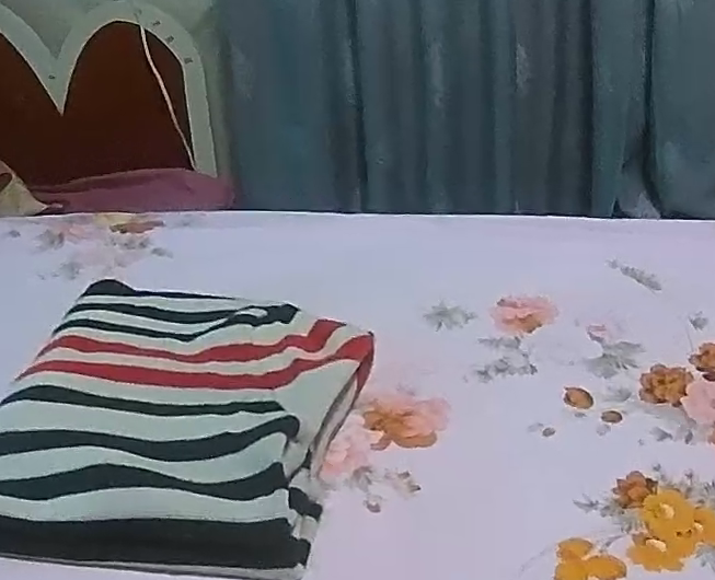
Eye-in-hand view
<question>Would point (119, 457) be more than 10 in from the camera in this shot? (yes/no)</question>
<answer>Yes</answer>
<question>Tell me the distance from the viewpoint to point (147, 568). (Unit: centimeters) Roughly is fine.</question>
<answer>39 cm</answer>
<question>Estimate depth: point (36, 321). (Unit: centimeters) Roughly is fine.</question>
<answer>67 cm</answer>
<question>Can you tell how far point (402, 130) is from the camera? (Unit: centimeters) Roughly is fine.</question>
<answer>188 cm</answer>
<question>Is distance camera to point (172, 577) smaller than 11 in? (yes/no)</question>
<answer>No</answer>
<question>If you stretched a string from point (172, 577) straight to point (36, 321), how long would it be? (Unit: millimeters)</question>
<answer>359 mm</answer>
